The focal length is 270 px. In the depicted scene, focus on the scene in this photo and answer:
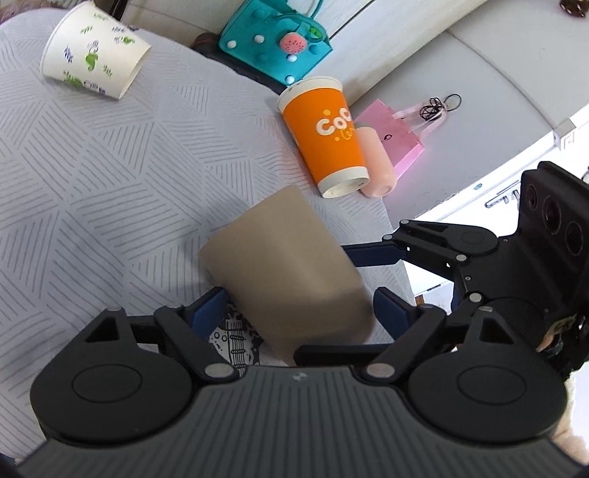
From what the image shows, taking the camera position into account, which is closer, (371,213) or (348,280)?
(348,280)

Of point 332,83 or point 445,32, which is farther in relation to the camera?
point 445,32

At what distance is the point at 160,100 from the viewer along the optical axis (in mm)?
208

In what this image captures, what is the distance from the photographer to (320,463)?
0.108 feet

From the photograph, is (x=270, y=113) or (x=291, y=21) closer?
(x=270, y=113)

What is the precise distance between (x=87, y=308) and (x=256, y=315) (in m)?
0.095

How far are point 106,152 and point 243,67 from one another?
2.264ft

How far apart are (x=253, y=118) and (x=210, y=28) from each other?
2.305 feet

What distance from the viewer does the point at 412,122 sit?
89.9 centimetres

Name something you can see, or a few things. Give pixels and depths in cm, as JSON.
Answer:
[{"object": "pink bag", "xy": [394, 136], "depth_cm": 92.0}, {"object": "teal bag", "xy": [272, 40], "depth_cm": 63.6}, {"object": "pink bottle", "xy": [376, 162], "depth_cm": 37.4}]

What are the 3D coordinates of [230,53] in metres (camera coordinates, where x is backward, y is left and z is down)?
(-0.662, 0.196, -0.507)

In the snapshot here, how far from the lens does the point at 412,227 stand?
0.668ft

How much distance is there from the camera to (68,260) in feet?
0.364

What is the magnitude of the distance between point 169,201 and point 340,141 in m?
0.190

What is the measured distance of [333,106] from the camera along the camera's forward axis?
0.292 meters

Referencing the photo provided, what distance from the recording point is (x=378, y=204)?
42.5 cm

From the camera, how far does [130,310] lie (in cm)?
12.6

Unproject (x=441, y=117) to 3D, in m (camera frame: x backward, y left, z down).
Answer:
(-0.833, -0.519, -0.399)
